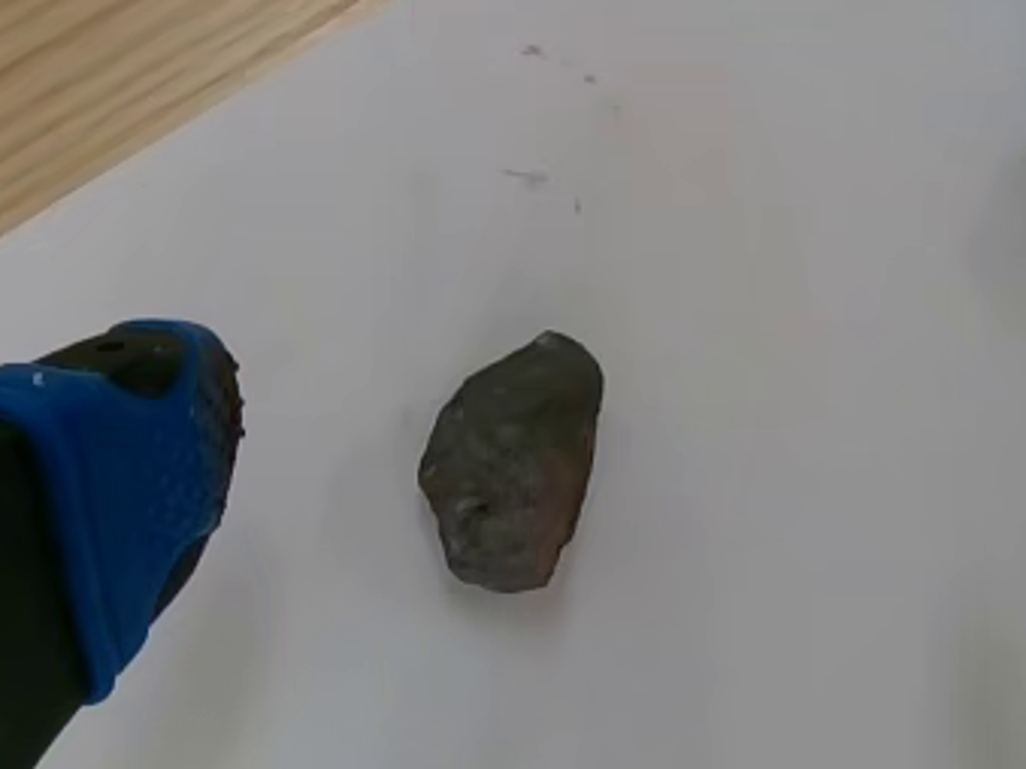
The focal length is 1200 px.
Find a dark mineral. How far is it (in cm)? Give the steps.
Position in the image: (513, 443)
Edges: (474, 582), (542, 334)
Apparent span = sqrt((542 - 474)**2 + (582 - 334)**2) = 257 px
Actual span ~ 2.9 cm
Distance = focal length * actual span / apparent span = 1200 * 2.9 / 257 = 13.5 cm
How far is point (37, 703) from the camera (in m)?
0.090
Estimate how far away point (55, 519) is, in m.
0.087
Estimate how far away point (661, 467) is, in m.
0.149
